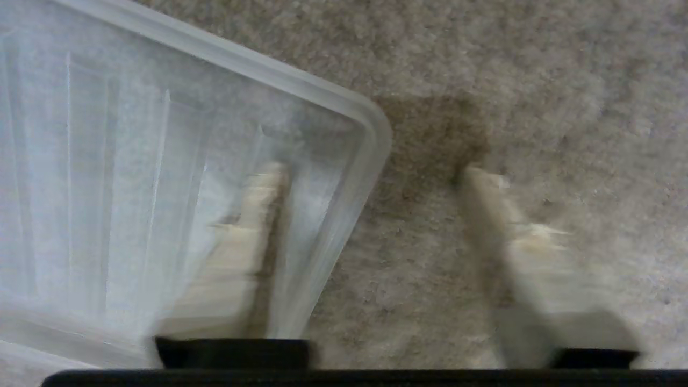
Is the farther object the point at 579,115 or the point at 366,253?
the point at 366,253

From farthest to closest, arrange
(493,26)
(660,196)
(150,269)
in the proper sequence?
(150,269) → (660,196) → (493,26)

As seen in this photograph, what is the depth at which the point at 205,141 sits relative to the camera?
109mm

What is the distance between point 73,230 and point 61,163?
29 millimetres

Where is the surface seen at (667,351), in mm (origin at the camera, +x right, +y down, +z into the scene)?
(137, 66, 145)

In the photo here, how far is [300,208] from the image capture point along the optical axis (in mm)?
120

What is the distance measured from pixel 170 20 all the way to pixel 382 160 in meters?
0.07

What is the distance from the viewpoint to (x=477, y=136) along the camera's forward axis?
0.343ft

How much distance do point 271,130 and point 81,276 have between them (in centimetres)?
10.7

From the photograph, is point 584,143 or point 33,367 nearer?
point 584,143

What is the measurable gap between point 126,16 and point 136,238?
0.08 meters

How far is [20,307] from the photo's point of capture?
0.494ft

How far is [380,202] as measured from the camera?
117mm

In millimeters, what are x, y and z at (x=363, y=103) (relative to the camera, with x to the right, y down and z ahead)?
(5, -27, 102)

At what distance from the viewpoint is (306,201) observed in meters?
0.12

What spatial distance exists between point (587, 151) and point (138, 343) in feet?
0.65

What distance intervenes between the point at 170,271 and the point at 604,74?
0.16m

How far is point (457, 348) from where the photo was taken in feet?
0.49

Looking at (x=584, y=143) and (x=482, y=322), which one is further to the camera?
(x=482, y=322)

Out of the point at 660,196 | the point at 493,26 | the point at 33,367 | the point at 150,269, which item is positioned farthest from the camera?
the point at 33,367

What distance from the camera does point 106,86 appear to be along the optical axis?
0.335 ft

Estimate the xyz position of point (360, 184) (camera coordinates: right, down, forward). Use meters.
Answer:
(0.005, -0.004, 0.114)

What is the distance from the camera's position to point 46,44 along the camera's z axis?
0.10 meters
